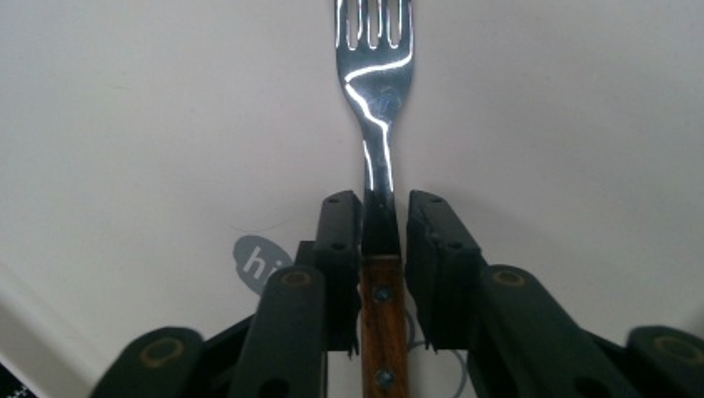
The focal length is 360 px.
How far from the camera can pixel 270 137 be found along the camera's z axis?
123 millimetres

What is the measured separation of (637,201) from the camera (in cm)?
11.1

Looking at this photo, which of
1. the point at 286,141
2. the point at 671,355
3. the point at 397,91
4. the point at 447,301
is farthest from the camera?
the point at 286,141

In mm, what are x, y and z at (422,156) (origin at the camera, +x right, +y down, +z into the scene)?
(23, -14, 118)

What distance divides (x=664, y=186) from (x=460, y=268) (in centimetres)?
8.4

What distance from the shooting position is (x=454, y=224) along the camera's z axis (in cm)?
8.1

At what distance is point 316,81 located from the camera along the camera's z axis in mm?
120

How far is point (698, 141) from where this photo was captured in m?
0.11

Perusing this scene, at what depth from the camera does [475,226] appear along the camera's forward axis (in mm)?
118

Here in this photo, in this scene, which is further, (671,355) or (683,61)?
(683,61)

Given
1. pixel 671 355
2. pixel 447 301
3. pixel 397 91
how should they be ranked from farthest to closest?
pixel 397 91, pixel 447 301, pixel 671 355

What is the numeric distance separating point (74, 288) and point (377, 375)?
120 mm

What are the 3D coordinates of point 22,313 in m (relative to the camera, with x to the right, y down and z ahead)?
(-0.125, 0.044, 0.137)

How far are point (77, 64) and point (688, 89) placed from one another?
0.20 metres

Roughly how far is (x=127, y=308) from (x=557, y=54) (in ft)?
0.56

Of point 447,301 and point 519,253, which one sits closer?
point 447,301

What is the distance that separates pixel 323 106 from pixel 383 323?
0.232 feet

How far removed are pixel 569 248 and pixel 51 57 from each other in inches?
7.50

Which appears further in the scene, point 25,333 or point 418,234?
point 25,333

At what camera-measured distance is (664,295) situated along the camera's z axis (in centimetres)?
11.2

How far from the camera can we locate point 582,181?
11.3 centimetres

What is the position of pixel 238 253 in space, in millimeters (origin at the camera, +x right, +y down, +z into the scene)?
(-40, 19, 128)

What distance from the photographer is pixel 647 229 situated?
11.1cm
